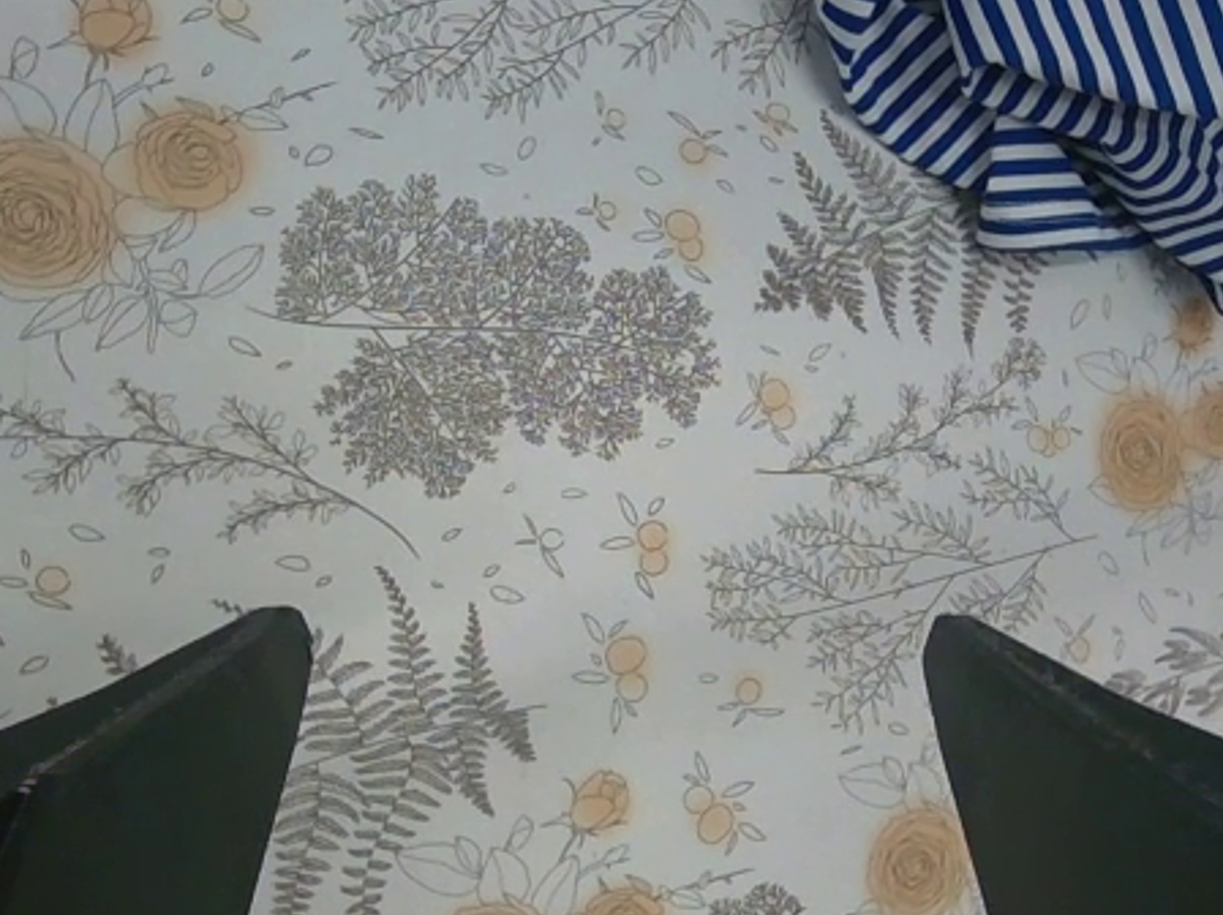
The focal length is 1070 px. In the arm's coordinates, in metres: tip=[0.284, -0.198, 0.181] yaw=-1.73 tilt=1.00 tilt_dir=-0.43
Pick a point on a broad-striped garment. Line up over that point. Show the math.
Broad-striped garment: pixel (1109, 39)
Spot straight below the gripper: (400, 612)
Offset right in the picture: about 0.191 m
Offset up in the picture: about 0.170 m
Picture right, in the arm's axes = (cos(yaw), sin(yaw)) = (cos(-1.73), sin(-1.73)) = (-0.159, -0.987)
Picture up, in the arm's axes = (-sin(yaw), cos(yaw)) = (0.987, -0.159)
Move = offset right * picture right + offset up * picture up = 0.191 * (-0.159, -0.987) + 0.170 * (0.987, -0.159) = (0.137, -0.216) m
Target = tip + move = (0.284, -0.198) + (0.137, -0.216) = (0.421, -0.414) m
Length of the move = sqrt(0.137^2 + (-0.216)^2) = 0.256 m
Lined up already (within 0.02 m)? 0.256 >= 0.02, so no
